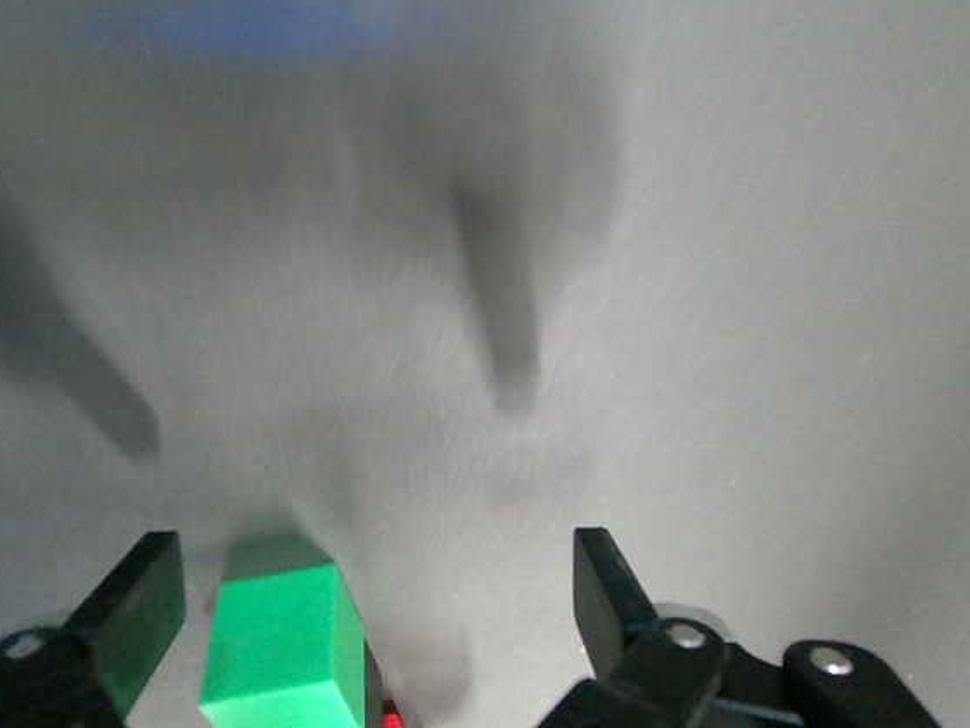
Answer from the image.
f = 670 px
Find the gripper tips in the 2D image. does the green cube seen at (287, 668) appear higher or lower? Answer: lower
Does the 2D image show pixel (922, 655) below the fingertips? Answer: yes
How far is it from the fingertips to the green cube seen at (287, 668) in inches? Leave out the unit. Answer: 1.4
